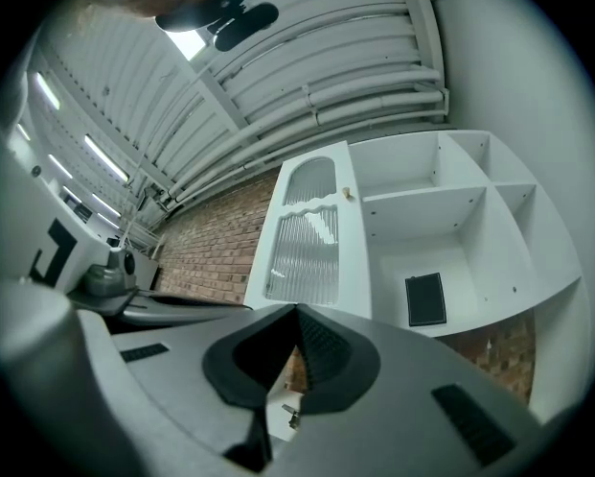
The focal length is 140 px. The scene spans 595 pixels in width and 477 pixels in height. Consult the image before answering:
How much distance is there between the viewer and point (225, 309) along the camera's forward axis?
103 mm

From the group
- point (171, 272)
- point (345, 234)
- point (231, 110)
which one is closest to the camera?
point (345, 234)

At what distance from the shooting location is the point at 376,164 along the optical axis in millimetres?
543

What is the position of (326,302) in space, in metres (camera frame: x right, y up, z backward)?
(0.056, -0.127, -0.270)

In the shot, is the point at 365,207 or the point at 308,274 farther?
the point at 365,207

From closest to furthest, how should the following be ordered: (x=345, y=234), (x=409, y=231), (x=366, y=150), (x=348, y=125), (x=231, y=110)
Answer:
(x=345, y=234) < (x=409, y=231) < (x=366, y=150) < (x=348, y=125) < (x=231, y=110)

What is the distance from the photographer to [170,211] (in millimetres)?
2295

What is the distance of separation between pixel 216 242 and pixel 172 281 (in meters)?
0.729

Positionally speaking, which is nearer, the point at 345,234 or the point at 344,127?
the point at 345,234

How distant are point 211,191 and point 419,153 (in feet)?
7.499

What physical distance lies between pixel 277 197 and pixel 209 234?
108.0 cm

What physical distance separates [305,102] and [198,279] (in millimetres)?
1528

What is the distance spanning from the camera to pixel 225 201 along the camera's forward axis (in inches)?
57.65

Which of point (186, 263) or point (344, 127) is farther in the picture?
point (186, 263)

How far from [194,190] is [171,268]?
1034 mm

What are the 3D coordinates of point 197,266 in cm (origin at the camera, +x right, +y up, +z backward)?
(-85.0, -23.9, -109.1)

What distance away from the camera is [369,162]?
544 millimetres

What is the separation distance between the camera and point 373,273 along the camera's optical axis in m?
0.473

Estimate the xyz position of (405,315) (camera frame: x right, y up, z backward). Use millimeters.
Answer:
(337, -242, -358)

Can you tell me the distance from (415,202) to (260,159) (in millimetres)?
1307

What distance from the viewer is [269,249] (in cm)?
39.2

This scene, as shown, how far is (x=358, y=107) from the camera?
73.8 cm

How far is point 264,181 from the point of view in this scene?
1273 millimetres
